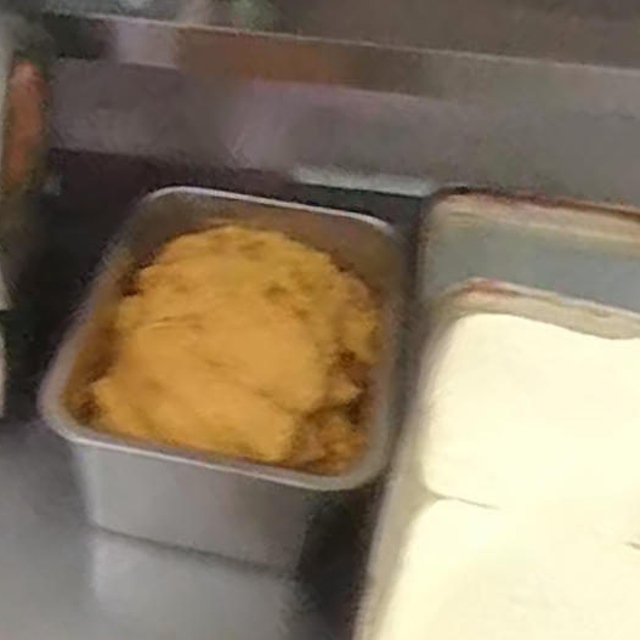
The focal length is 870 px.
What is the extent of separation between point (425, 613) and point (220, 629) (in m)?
0.337

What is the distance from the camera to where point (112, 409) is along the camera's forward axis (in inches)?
27.09

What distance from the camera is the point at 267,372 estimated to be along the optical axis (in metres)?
0.681

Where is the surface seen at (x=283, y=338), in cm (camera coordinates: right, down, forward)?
(-3.1, 1.6, 69.8)

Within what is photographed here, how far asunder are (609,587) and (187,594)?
38.0 centimetres

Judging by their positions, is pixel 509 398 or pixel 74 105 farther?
pixel 74 105

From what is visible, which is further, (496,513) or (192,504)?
(192,504)

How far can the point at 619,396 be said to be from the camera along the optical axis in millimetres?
642

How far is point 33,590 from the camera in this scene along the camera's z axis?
30.52 inches

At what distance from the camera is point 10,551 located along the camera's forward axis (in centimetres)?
77.1

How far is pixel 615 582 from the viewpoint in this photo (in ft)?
1.750

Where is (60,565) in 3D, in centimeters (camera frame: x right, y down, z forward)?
(-24.2, 22.9, 77.3)

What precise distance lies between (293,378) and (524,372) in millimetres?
168

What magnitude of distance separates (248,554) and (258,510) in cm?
4.5

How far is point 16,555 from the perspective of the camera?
0.772 m

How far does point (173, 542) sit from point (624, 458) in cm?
37.0

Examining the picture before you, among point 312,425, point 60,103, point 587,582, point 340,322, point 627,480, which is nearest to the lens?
point 587,582

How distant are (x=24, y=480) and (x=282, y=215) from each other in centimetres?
36.7

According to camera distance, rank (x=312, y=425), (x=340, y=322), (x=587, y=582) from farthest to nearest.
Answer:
1. (x=340, y=322)
2. (x=312, y=425)
3. (x=587, y=582)

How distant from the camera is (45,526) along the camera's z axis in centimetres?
76.8

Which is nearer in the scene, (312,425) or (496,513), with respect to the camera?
(496,513)

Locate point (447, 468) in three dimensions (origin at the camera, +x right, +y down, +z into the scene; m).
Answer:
(0.079, 0.095, 0.566)

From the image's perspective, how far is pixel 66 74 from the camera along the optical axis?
0.886 meters
